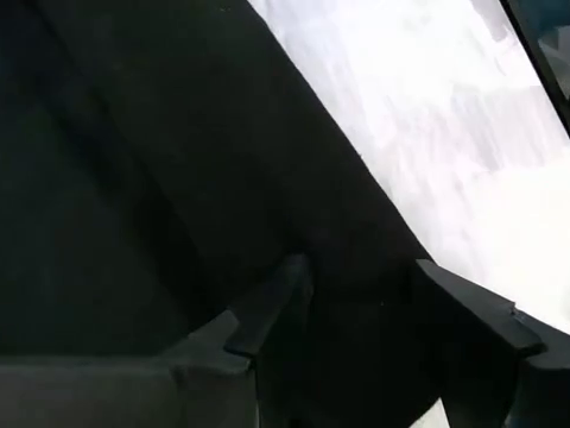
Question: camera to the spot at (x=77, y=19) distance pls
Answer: 117 millimeters

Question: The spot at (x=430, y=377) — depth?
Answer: 106 millimeters

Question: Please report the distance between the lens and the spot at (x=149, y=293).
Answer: 111 millimeters

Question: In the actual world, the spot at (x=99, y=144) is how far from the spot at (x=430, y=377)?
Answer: 117 millimeters

